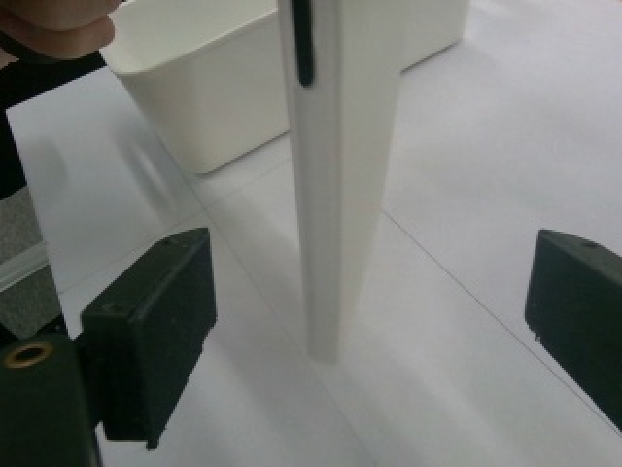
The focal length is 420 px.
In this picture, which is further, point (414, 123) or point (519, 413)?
point (414, 123)

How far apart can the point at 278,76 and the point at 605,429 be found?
0.26 meters

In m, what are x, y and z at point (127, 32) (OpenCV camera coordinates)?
(-0.157, -0.172, 0.367)

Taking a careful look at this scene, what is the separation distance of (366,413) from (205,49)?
215 millimetres

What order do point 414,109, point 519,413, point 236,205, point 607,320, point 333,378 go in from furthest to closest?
point 414,109
point 236,205
point 333,378
point 519,413
point 607,320

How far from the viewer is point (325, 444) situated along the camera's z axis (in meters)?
0.20

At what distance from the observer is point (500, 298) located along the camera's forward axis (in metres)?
0.22

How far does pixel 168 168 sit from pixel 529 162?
0.26 meters

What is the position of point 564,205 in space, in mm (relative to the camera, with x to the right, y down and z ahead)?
(152, -17, 245)

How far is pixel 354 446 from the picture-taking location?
19.4 cm

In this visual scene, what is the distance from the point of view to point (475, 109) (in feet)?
1.01

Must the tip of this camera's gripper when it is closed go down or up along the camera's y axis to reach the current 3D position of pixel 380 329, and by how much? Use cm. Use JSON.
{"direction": "down", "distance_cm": 4.5}

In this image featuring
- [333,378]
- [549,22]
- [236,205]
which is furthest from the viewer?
[549,22]

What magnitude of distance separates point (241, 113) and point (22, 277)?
120.9 centimetres

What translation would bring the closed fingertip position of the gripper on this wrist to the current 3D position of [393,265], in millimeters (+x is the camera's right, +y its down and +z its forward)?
(34, 12, 133)

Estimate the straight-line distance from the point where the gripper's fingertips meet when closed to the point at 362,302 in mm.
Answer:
128

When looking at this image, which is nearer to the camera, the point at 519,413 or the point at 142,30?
the point at 519,413

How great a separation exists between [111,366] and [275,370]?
16.1cm

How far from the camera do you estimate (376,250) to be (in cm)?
25.3

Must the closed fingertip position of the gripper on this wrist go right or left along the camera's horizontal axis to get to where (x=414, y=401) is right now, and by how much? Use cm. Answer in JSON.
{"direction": "right", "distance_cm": 3.5}

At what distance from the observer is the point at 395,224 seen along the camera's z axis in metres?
0.26

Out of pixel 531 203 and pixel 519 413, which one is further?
pixel 531 203

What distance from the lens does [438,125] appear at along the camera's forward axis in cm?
30.5

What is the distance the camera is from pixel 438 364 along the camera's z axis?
207 mm

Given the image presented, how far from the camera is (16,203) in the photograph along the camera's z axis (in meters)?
1.41

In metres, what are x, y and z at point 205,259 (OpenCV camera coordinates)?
(-0.024, 0.006, 0.098)

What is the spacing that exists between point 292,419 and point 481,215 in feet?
0.52
